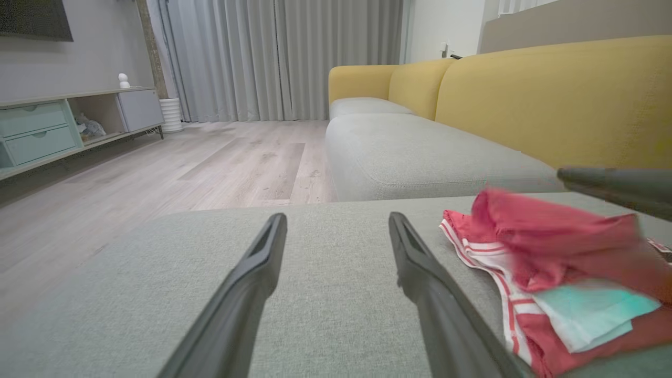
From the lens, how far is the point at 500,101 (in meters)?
0.978

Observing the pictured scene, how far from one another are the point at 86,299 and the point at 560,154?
104.6 centimetres

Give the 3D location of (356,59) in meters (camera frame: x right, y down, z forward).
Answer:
(0.264, -1.813, 3.272)

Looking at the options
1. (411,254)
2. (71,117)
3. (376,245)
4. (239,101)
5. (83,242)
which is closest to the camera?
(411,254)

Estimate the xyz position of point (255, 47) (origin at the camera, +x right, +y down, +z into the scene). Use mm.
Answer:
(-1010, -1912, 3168)

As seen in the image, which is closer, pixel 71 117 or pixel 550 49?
pixel 550 49

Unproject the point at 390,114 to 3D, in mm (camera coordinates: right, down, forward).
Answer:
(295, -464, 1381)

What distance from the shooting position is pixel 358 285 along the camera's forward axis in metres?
0.242

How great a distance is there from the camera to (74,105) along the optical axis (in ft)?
6.190

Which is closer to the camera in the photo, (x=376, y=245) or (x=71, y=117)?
(x=376, y=245)

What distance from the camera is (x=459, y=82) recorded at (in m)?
1.300

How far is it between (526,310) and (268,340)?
0.198m

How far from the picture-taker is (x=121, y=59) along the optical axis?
2362 millimetres

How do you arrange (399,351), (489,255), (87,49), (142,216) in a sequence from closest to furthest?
(399,351), (489,255), (142,216), (87,49)

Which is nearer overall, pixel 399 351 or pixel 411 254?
pixel 411 254

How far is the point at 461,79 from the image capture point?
50.06 inches

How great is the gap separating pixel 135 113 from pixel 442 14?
272.6cm

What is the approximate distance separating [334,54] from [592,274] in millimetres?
3604

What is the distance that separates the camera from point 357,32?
314.8 centimetres

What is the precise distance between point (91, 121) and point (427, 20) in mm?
3010

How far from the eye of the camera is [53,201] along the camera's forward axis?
1279 millimetres

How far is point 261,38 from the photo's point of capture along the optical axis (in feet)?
10.259

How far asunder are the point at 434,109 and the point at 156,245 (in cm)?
166.5
